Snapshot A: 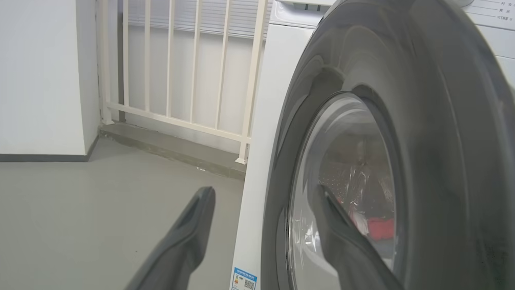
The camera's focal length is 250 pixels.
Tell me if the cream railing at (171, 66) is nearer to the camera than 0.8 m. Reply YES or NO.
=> NO
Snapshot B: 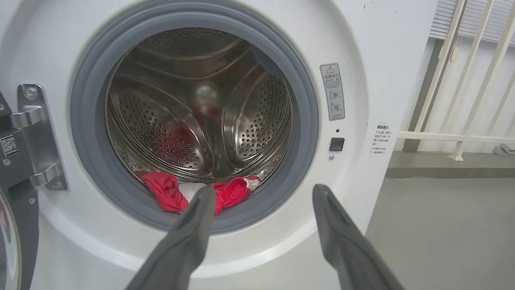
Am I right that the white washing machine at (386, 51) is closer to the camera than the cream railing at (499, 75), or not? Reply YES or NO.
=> YES
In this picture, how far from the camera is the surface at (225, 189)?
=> The surface at (225, 189) has a depth from the camera of 0.46 m.
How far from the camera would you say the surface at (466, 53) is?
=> The surface at (466, 53) is at a depth of 1.39 m.
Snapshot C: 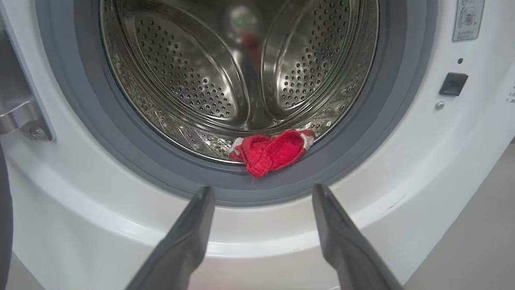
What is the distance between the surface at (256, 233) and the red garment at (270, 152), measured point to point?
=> Between the surface at (256, 233) and the red garment at (270, 152), the distance is 0.11 m.
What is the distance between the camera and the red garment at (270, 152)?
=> The camera is separated from the red garment at (270, 152) by 0.34 m.
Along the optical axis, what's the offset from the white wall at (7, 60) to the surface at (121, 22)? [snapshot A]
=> How much farther the surface at (121, 22) is than the white wall at (7, 60) from the camera: 0.30 m.
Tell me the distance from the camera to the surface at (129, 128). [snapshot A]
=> Looking through the camera, the surface at (129, 128) is about 1.81 m away.
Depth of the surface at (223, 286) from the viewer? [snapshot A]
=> The z-distance from the camera to the surface at (223, 286) is 0.74 m.
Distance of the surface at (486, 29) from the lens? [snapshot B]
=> From where the picture was taken, the surface at (486, 29) is about 1.31 m away.
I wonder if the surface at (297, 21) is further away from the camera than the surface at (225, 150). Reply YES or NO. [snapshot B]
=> NO
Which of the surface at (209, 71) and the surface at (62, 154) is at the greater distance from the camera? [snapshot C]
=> Given the surface at (209, 71) and the surface at (62, 154), the farther one from the lens is the surface at (209, 71).
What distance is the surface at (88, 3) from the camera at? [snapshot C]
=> Seen from the camera, the surface at (88, 3) lies at a depth of 0.21 m.
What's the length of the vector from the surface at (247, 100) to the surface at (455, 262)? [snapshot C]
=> Measured in 3D, the distance from the surface at (247, 100) to the surface at (455, 262) is 0.68 m.
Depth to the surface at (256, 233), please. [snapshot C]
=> The surface at (256, 233) is at a depth of 0.34 m.
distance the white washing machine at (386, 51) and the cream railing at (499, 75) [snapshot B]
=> The straight-line distance between the white washing machine at (386, 51) and the cream railing at (499, 75) is 1.67 m.
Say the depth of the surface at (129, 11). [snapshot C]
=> Looking through the camera, the surface at (129, 11) is about 0.52 m away.
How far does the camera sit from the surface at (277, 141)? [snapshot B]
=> Measured from the camera, the surface at (277, 141) is 0.75 m away.
